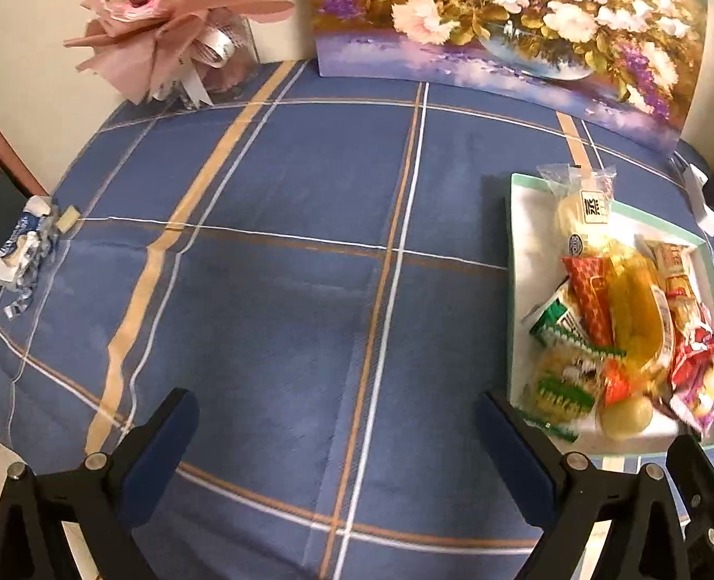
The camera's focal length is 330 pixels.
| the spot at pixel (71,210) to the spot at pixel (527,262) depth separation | 0.084m |
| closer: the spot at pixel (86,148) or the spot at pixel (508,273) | the spot at pixel (508,273) |
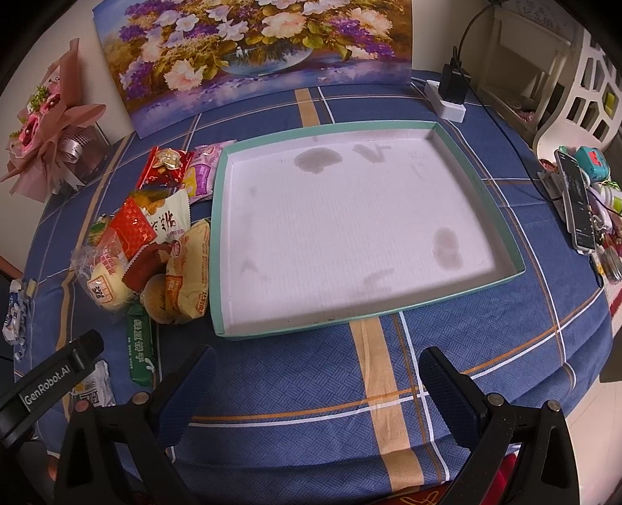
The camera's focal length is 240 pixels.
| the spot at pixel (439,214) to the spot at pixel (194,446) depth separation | 0.092m |
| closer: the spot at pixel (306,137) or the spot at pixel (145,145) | the spot at pixel (306,137) |
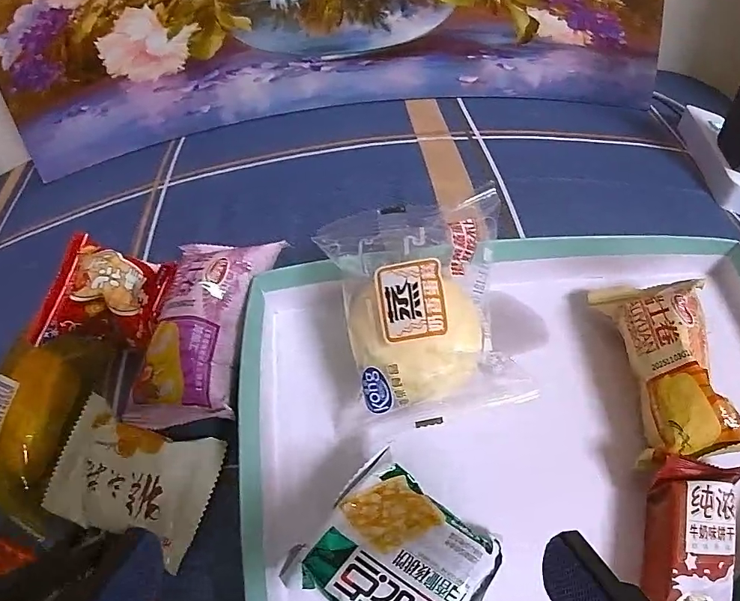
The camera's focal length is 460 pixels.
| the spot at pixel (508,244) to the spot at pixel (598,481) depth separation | 0.049m |
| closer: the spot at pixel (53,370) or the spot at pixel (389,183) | the spot at pixel (53,370) |
